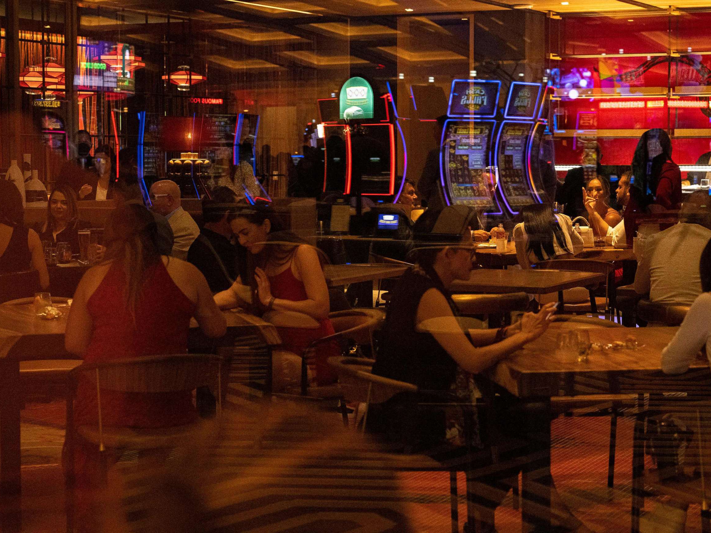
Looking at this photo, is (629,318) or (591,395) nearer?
(591,395)

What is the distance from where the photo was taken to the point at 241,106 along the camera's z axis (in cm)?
1298

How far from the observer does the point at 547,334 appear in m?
2.44

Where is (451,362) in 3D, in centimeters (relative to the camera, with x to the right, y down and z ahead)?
(26, 26, 228)

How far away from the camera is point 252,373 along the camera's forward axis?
3093 mm

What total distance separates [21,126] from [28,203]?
10.00 ft

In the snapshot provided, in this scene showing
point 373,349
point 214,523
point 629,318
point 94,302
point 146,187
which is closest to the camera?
point 214,523

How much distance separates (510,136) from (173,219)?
511cm

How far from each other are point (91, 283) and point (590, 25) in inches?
331

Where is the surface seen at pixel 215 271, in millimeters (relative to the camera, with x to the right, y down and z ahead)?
(-581, 21, 3550)

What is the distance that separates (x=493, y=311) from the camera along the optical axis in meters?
3.72

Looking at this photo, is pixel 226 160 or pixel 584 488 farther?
pixel 226 160

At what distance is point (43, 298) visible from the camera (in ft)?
9.47

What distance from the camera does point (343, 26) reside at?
43.7 feet

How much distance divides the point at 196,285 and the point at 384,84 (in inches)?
386

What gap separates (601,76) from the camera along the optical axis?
9.29m

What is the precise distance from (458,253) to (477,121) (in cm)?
646

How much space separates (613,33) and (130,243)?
26.7 feet

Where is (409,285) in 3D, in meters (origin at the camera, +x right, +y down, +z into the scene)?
(0.15, 0.05, 2.33)

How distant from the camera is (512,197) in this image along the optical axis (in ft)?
29.4

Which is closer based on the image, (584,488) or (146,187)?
(584,488)

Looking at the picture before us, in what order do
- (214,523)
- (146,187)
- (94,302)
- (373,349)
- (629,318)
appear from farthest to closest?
1. (146,187)
2. (629,318)
3. (373,349)
4. (94,302)
5. (214,523)

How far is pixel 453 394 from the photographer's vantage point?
89.2 inches
